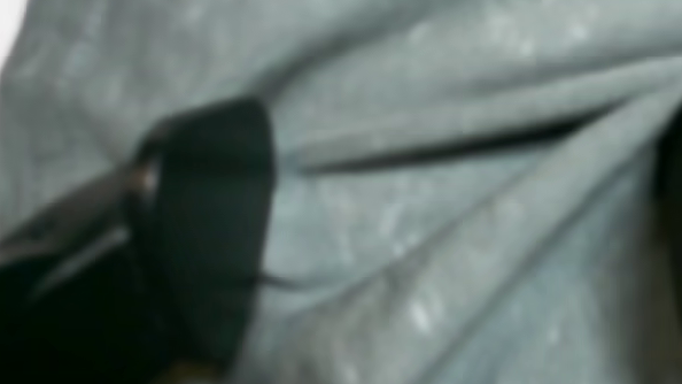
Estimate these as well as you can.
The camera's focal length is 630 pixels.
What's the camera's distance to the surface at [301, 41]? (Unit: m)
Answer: 0.100
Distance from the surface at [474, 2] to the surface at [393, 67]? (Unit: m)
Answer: 0.017
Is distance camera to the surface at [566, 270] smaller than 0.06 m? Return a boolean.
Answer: False
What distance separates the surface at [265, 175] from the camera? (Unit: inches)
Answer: 3.9
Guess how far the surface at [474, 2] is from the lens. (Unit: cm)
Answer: 9.8
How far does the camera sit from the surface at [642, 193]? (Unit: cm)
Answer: 9.1
